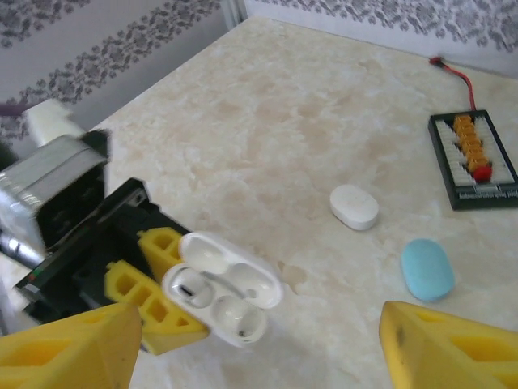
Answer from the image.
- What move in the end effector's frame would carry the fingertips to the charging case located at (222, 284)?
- The TCP reaches the charging case located at (222, 284) after a tool-frame translation of 2.0 cm to the left, 4.1 cm down and 6.2 cm forward.
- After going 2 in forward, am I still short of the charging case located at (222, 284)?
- Yes
